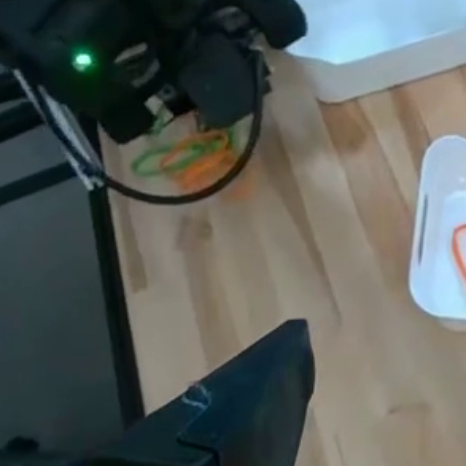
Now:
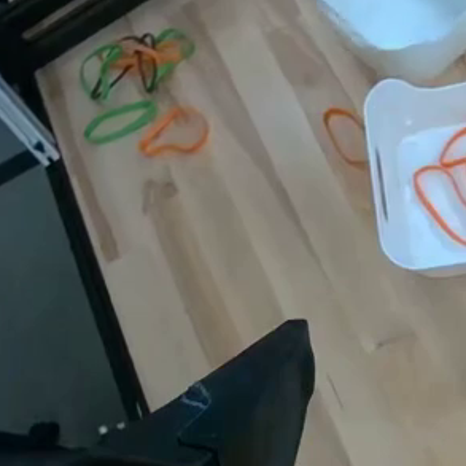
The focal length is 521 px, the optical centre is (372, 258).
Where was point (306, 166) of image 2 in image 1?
[340, 225]
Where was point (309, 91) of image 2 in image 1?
[351, 156]
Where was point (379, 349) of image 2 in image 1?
[389, 415]
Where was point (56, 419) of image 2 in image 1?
[37, 437]
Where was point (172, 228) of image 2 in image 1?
[202, 266]
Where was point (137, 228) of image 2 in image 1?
[168, 261]
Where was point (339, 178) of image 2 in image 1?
[371, 241]
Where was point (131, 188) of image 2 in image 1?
[168, 222]
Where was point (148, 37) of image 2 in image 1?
hidden
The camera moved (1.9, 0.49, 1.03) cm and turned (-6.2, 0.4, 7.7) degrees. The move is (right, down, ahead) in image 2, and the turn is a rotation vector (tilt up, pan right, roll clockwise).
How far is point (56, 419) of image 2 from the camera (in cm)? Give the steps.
Same point in image 1: (37, 437)
Lens distortion: too large to triangulate
Depth by eye ~ 133.8 cm
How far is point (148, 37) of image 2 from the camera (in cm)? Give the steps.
Same point in image 1: hidden, so can't triangulate
Depth by eye ~ 51.7 cm
